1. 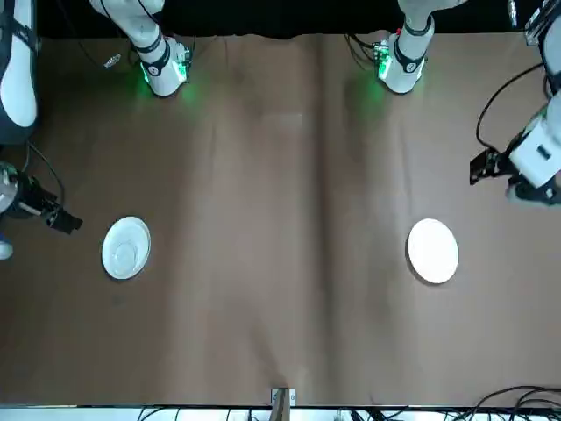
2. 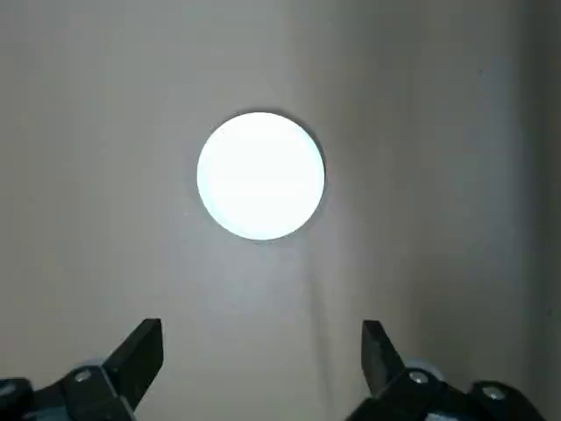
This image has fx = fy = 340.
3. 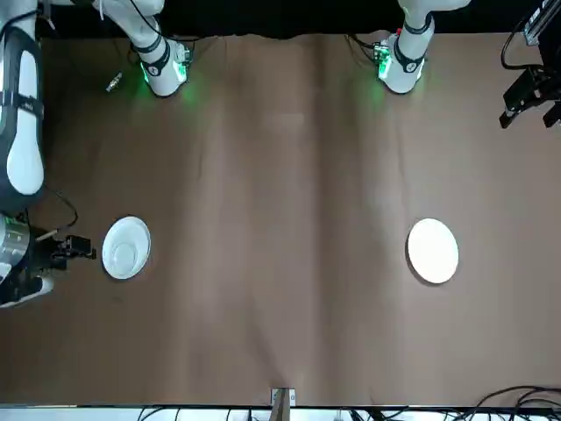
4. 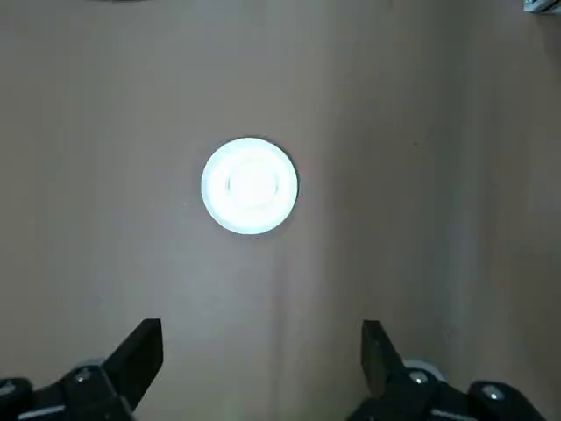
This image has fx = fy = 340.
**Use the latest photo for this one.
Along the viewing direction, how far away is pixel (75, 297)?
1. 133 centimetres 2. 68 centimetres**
2

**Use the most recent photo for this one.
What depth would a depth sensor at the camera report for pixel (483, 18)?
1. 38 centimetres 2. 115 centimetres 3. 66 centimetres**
3

